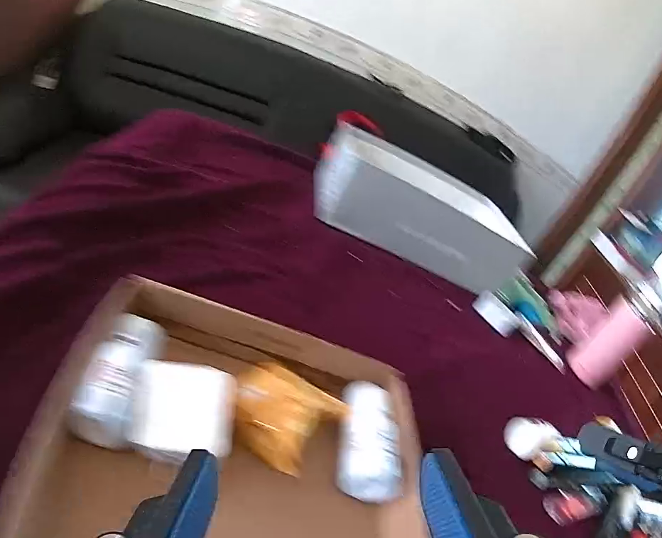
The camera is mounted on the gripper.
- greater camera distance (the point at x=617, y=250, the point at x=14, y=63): the point at x=617, y=250
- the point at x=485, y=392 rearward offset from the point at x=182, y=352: 0.15 m
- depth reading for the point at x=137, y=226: 0.34 m
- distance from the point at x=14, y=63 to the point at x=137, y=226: 1.25 m
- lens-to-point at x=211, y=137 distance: 0.61 m
